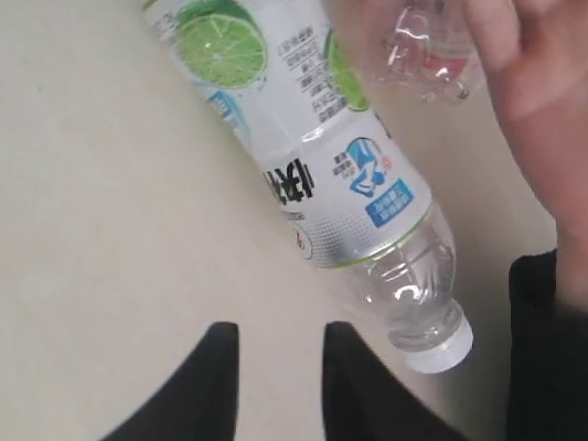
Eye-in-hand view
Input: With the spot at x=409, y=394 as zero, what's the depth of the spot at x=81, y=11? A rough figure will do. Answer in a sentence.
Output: Measured from the camera, the spot at x=81, y=11 sits behind the spot at x=409, y=394 by 155 mm.
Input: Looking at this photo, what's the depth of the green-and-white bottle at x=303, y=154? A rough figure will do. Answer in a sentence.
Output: The green-and-white bottle at x=303, y=154 lies at roughly 224 mm from the camera.
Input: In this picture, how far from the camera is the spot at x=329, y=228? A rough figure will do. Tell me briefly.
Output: The spot at x=329, y=228 is at a depth of 237 mm.
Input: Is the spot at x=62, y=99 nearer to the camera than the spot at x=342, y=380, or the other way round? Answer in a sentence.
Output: Comparing how far the spot at x=342, y=380 and the spot at x=62, y=99 are from the camera, the nearer is the spot at x=342, y=380.
